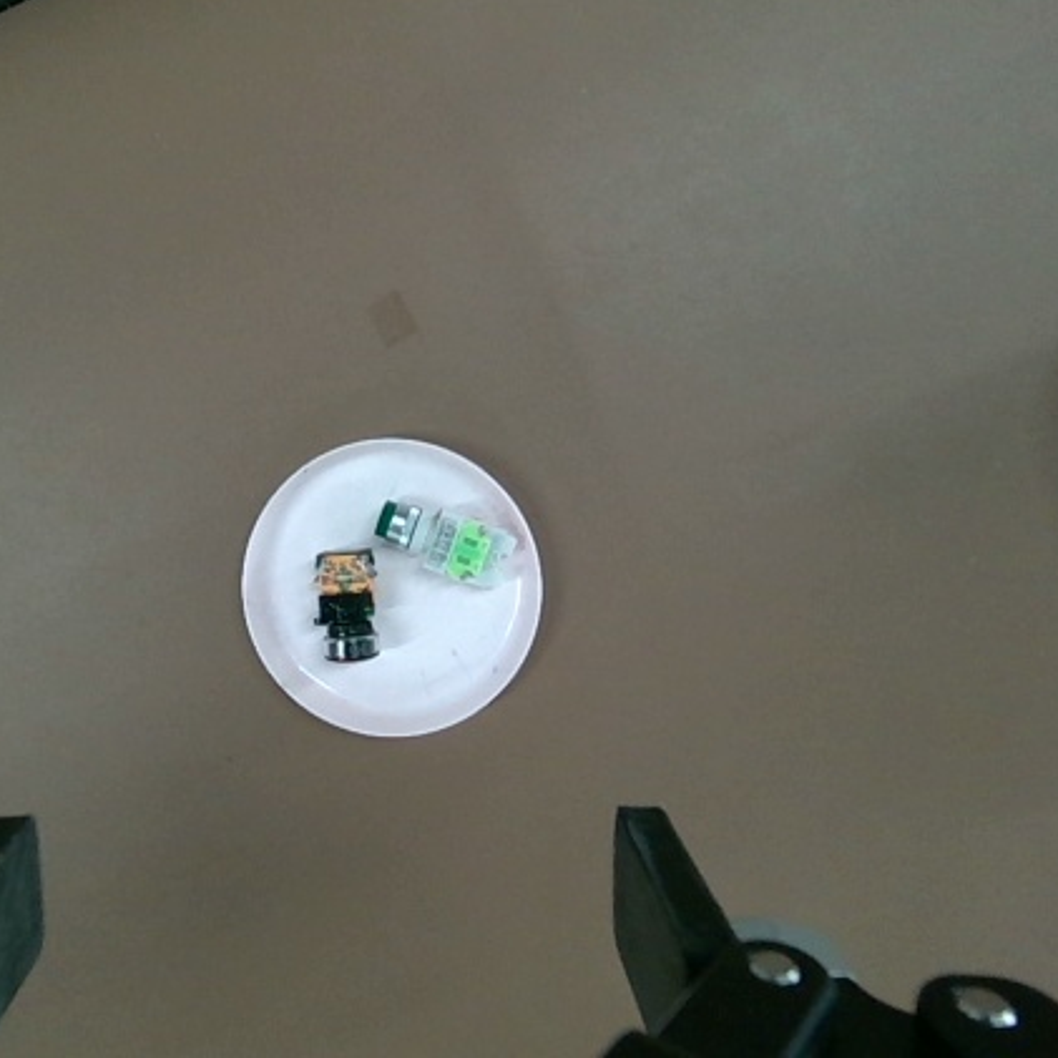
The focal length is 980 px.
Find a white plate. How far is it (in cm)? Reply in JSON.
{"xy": [456, 642], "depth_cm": 59.9}
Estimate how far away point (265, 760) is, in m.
0.62
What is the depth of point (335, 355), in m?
0.61
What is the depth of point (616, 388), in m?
0.59
